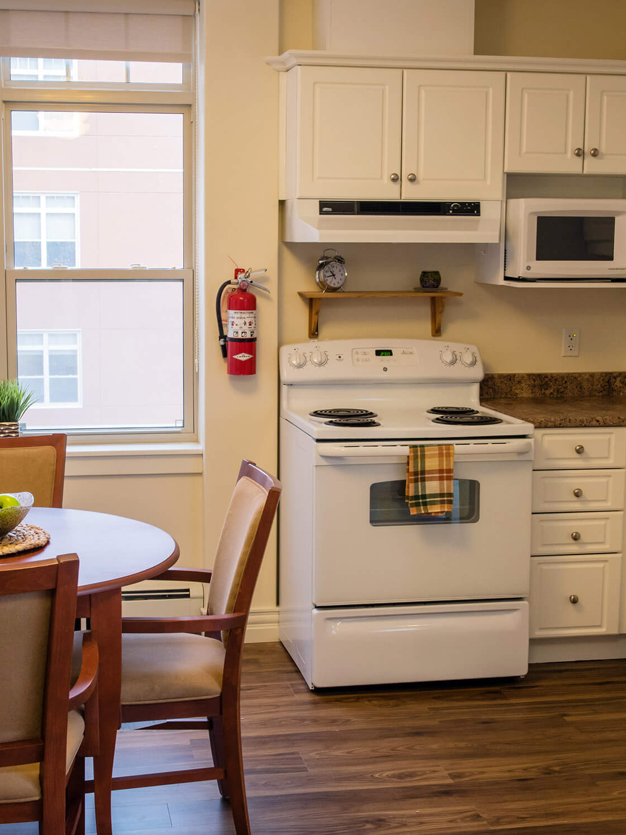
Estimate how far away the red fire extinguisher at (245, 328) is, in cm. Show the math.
Endpoints: (247, 269), (229, 374)
Real span ≈ 38.4 cm
Apparent span = √((247 − 229)² + (374 − 269)²) = 107 px
Focal length ≈ 1100 px
Depth = focal length × real span ÷ apparent span = 1100 × 38.4 ÷ 107 = 394.8 cm
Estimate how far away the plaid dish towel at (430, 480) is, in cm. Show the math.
Endpoints: (430, 445), (430, 516)
Real span ≈ 22.9 cm
Apparent span = 516 − 445 = 71 px
Depth = focal length × real span ÷ apparent span = 1100 × 22.9 ÷ 71 = 354.8 cm
